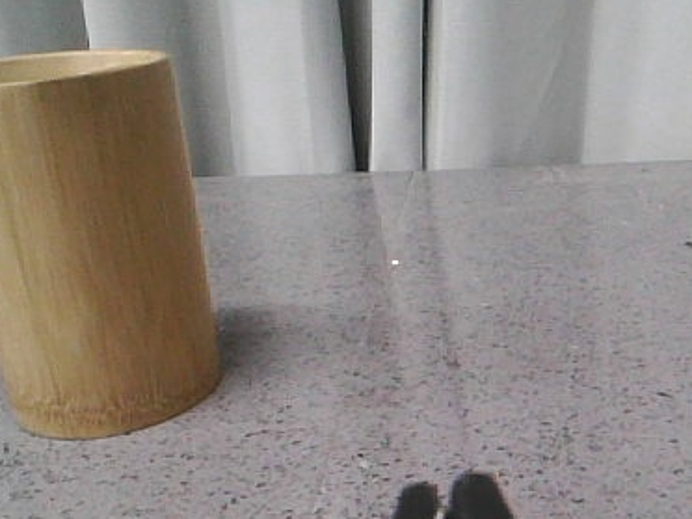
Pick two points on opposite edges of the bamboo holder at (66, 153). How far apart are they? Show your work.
True size ≈ 14.8 cm
Edge pixels: (43, 55), (119, 432)
Apparent size = √((119 - 43)² + (432 - 55)²) = 385 px
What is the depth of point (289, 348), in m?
0.400
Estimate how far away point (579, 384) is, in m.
0.356
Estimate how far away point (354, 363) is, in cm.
38.3
